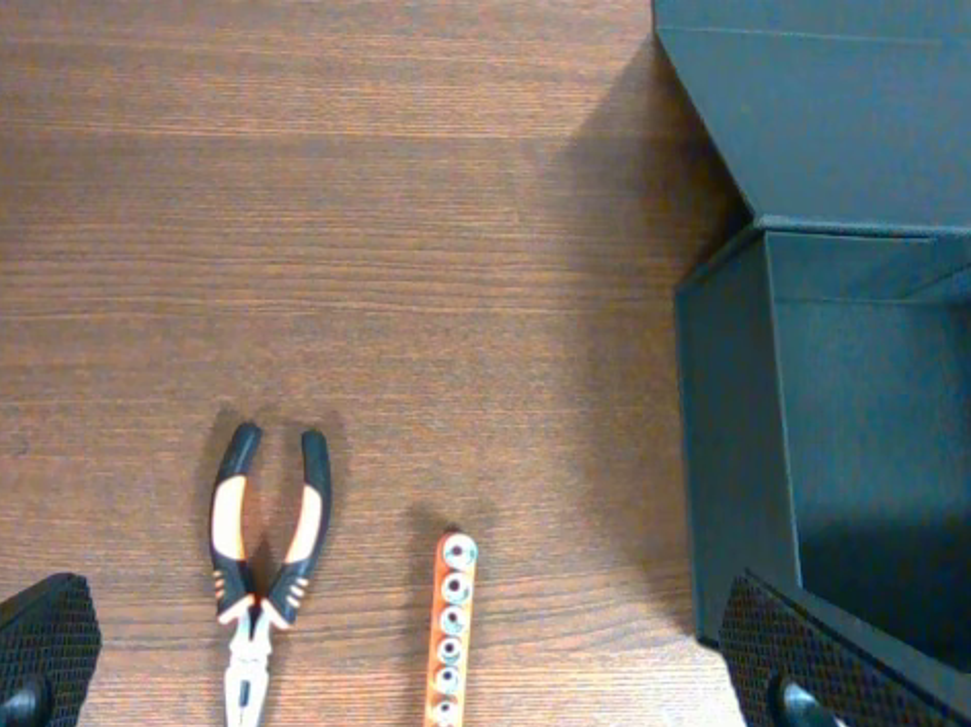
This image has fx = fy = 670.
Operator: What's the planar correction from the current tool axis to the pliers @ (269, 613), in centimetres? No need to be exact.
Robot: left 6 cm, down 16 cm
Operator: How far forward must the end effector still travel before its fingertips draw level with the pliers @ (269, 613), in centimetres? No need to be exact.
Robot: around 15 cm
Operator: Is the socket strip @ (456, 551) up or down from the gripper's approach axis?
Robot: down
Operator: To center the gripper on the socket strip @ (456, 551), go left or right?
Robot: right
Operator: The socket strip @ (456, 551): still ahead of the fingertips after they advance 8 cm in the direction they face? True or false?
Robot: true
